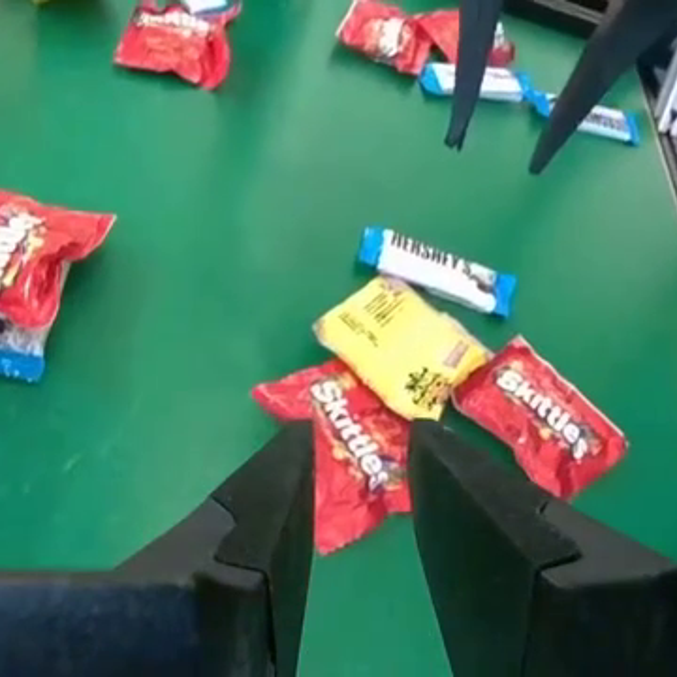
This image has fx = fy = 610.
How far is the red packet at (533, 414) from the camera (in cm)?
31.1
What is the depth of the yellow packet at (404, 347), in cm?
31.6
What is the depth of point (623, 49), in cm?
19.8
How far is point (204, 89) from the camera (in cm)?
39.8
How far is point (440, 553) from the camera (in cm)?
8.7
